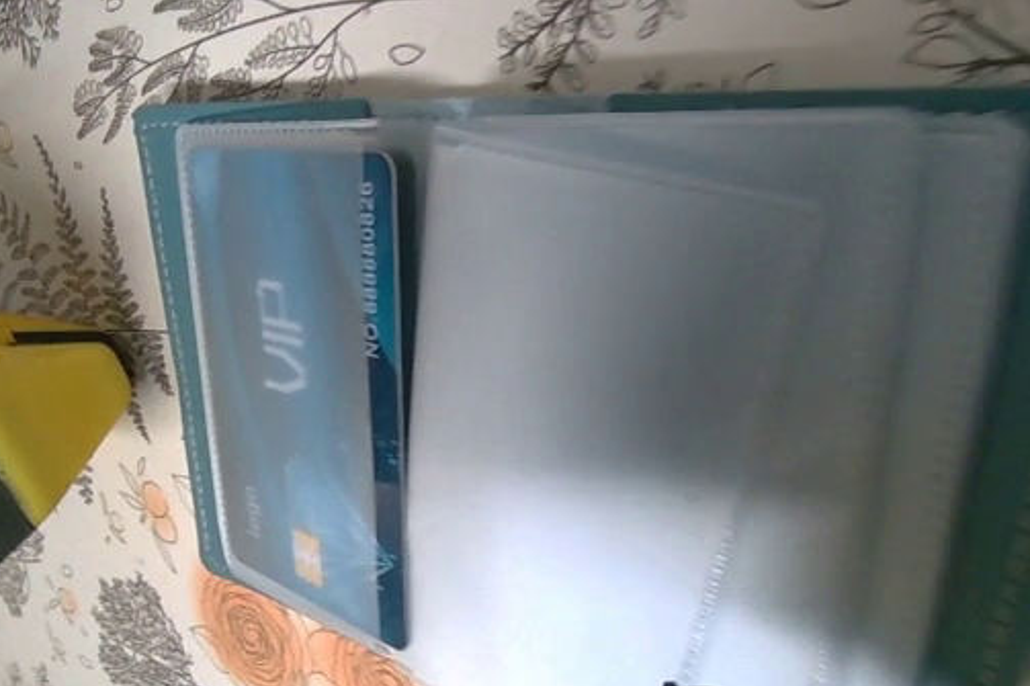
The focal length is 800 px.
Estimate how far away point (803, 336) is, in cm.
9.3
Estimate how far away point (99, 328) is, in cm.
20.1
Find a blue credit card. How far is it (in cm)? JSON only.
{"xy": [291, 224], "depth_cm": 13.3}
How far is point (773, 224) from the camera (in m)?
0.091
